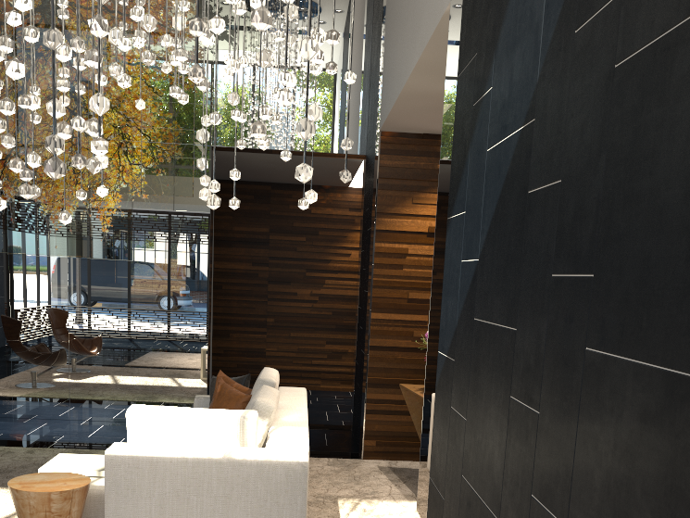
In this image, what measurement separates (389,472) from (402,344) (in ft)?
3.69

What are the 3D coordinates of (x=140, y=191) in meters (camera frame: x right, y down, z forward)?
(-1.80, -0.57, 7.29)

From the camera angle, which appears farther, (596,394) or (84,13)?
(84,13)

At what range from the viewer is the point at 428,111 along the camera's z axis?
20.0ft

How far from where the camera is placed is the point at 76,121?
2.05 m

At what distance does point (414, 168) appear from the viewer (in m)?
6.97

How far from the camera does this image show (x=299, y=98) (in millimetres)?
8310

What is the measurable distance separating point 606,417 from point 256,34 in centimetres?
732

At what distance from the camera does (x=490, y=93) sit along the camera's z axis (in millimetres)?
2813

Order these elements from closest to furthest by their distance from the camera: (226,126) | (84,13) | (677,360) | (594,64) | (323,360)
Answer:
(677,360), (594,64), (84,13), (226,126), (323,360)

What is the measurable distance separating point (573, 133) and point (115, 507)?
301 cm

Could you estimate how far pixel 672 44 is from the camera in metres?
1.43

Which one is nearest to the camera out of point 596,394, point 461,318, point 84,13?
point 596,394

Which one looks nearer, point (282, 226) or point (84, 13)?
point (84, 13)

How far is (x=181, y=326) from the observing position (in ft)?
26.9

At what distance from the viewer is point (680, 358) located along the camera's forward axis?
126cm

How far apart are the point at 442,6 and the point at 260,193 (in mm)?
7361

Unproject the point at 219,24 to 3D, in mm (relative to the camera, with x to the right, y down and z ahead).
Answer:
(-349, -637, 2407)

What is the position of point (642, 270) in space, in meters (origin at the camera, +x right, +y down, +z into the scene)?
(0.53, 0.02, 1.44)

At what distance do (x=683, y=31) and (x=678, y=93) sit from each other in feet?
0.32

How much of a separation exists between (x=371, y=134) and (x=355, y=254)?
364 centimetres

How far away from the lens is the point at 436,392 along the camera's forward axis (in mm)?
3399

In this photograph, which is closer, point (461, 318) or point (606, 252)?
point (606, 252)
